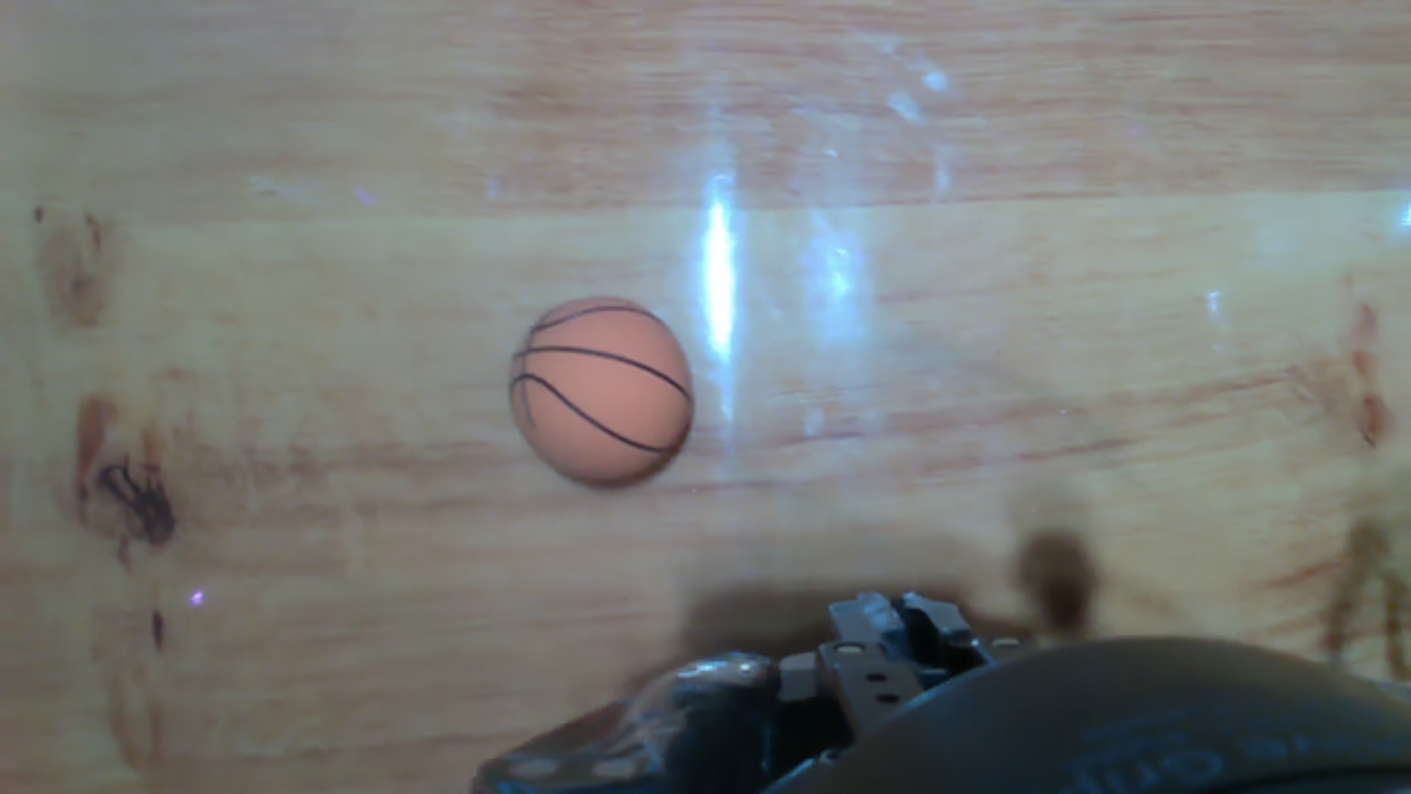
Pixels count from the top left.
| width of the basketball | 0.06 m. |
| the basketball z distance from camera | 0.31 m. |
